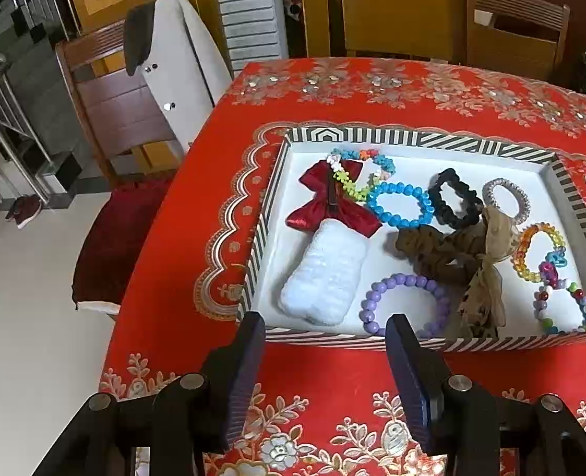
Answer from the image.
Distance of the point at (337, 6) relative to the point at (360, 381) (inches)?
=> about 40.9 inches
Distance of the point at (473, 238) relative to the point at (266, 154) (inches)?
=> about 9.8 inches
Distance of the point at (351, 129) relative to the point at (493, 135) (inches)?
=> about 8.4 inches
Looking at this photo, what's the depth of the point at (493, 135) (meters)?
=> about 0.360 meters
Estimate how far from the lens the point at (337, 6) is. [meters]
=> about 0.819 meters
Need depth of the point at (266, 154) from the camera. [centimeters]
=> about 37.5 centimeters
